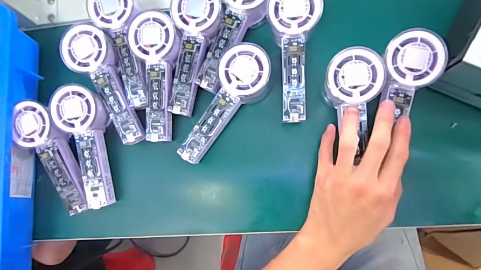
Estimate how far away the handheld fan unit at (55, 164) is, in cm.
38.7
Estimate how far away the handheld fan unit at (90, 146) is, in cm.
38.5
